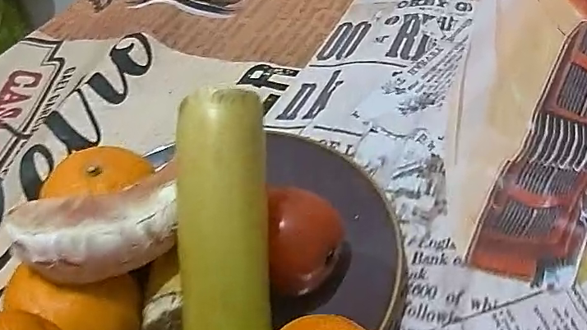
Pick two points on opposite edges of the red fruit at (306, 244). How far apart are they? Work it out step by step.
Physical size ~ 4.4 cm
Opposite edges: (305, 189), (307, 294)
Size in the image = sqrt((307 - 305)**2 + (294 - 189)**2) = 105 px
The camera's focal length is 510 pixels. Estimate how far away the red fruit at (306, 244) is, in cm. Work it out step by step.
Depth = focal length * physical size / size in the image = 510 * 4.4 / 105 = 21.4 cm
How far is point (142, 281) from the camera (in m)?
0.21
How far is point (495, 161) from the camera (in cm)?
26.4
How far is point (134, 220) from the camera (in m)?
0.18
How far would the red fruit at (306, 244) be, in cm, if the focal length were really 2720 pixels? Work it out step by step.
Depth = focal length * physical size / size in the image = 2720 * 4.4 / 105 = 114.0 cm
